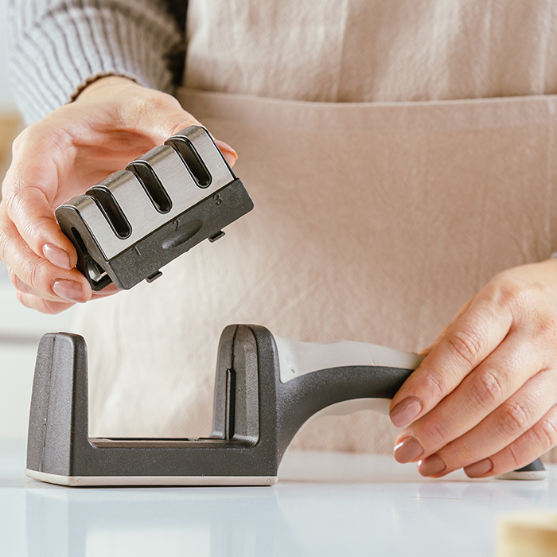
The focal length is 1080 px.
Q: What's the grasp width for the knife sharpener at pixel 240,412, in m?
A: Looks like 0.057m.
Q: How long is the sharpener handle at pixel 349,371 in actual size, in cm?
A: I make the sharpener handle at pixel 349,371 about 12.1cm.
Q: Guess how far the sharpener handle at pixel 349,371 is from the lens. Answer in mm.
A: Estimated at 436mm.
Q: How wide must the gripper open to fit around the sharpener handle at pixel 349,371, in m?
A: About 0.031m, judging by the image.
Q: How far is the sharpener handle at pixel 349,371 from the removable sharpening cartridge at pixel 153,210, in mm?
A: It's about 112mm.
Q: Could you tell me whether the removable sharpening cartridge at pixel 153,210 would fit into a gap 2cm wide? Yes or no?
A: no
